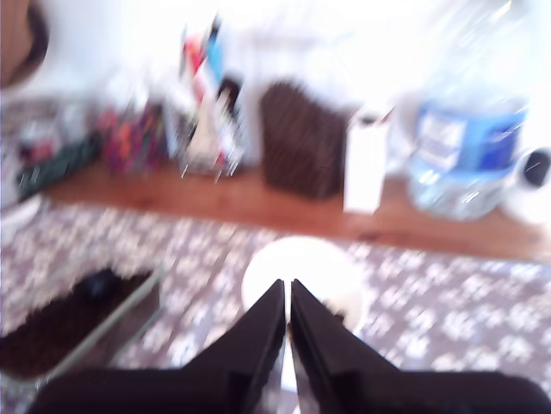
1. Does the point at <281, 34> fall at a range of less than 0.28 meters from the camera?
no
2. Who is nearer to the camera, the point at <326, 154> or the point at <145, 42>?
the point at <326, 154>
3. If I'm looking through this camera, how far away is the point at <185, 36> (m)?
0.708 meters
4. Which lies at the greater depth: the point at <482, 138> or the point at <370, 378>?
the point at <482, 138>
